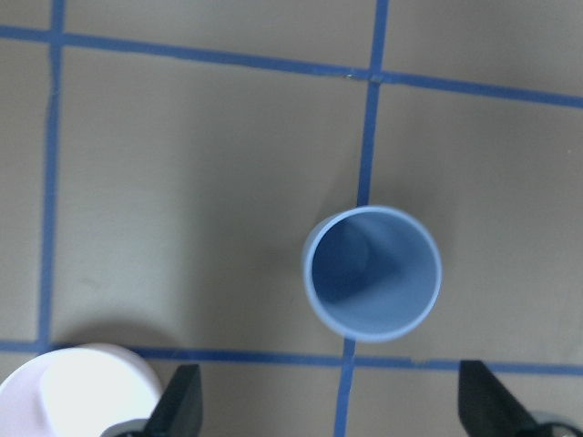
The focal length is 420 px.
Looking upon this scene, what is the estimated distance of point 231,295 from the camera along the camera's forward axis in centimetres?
33.5

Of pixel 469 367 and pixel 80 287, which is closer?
pixel 469 367

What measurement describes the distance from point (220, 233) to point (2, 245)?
16.2 centimetres

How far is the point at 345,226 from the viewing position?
341 millimetres

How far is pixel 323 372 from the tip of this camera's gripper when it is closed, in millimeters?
198

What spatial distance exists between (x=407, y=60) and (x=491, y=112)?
8.3cm

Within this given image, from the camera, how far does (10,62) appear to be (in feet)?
1.017

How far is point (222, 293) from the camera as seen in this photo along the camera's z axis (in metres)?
0.334

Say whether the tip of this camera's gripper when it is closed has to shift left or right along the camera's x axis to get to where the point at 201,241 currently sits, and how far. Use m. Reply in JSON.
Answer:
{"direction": "left", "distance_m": 0.085}

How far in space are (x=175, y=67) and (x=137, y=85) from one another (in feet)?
0.104

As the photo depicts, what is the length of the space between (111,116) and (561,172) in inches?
14.66

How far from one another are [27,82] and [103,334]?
0.650 feet

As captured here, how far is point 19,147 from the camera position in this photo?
1.028ft

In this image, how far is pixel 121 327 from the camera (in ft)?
1.071

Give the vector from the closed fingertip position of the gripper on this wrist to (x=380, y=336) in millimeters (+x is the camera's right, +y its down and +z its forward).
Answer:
(38, 11, 86)

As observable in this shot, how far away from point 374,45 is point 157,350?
29.7 centimetres

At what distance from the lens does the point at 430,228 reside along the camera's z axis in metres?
0.351

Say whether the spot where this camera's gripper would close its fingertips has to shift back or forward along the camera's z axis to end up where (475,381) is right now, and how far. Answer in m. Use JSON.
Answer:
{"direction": "back", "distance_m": 0.028}

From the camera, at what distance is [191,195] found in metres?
0.328

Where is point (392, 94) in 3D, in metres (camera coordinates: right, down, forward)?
(0.078, -0.100, 0.342)

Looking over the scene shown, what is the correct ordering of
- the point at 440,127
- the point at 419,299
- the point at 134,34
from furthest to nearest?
the point at 440,127, the point at 134,34, the point at 419,299

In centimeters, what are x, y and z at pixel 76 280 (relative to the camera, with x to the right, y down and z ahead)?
(-16.7, 4.8, 32.2)

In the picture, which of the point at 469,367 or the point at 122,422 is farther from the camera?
the point at 122,422

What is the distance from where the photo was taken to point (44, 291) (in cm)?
32.0

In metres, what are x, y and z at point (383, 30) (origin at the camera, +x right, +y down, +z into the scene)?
(0.070, -0.151, 0.339)

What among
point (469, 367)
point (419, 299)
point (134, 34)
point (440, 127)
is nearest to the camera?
point (469, 367)

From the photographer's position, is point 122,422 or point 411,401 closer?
point 122,422
